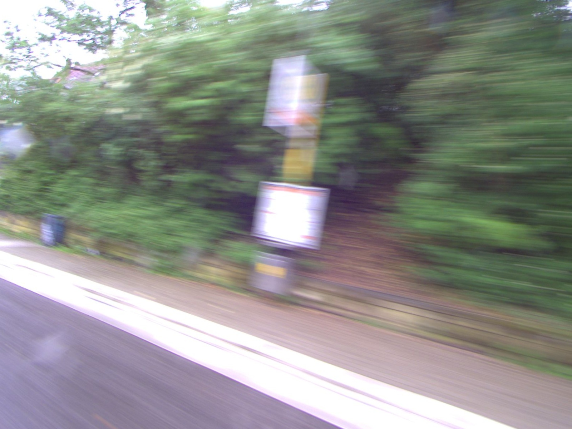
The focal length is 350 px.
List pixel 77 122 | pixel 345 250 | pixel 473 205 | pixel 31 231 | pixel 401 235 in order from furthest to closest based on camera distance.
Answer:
1. pixel 31 231
2. pixel 77 122
3. pixel 345 250
4. pixel 401 235
5. pixel 473 205

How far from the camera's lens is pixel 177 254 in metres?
6.74

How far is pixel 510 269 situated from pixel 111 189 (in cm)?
852

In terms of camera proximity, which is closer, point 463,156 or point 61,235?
point 463,156

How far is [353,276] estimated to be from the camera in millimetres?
5587

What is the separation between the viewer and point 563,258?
4.52m

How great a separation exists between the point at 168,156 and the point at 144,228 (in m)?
1.82

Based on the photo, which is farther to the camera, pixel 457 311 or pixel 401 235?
pixel 401 235

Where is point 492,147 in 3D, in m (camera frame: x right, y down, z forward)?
(2.64, -0.82, 4.65)

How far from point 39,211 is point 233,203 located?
21.1 ft

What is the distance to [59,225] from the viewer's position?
28.7 ft

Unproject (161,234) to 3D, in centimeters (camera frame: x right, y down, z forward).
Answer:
(-254, 39, 706)

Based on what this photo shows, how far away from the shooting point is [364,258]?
20.0 ft

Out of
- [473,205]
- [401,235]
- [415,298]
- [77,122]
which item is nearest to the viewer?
[415,298]

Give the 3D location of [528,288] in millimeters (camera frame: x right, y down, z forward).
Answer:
(2955, 871, 4407)

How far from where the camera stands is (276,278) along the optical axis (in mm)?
5235

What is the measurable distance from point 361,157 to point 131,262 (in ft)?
17.8

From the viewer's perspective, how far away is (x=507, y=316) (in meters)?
4.33

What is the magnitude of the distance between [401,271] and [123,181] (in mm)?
7070

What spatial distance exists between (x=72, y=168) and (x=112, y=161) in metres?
2.44

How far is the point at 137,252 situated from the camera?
7604mm

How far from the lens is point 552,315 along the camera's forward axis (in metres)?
4.30
